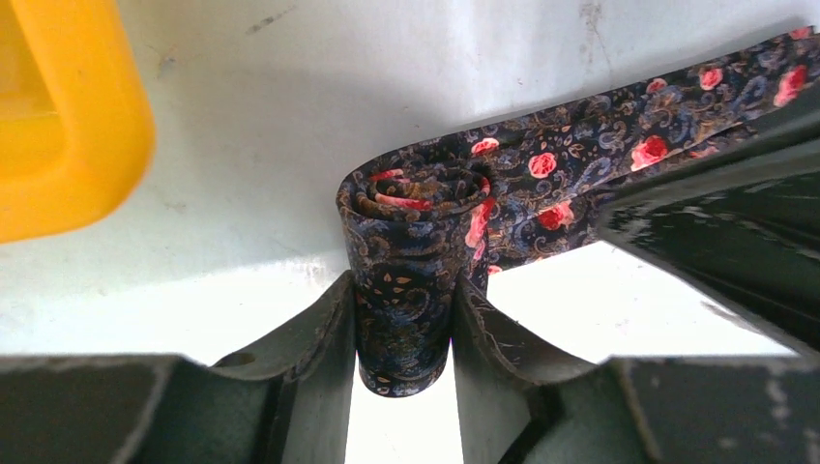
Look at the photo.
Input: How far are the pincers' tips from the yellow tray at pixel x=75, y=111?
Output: 104 mm.
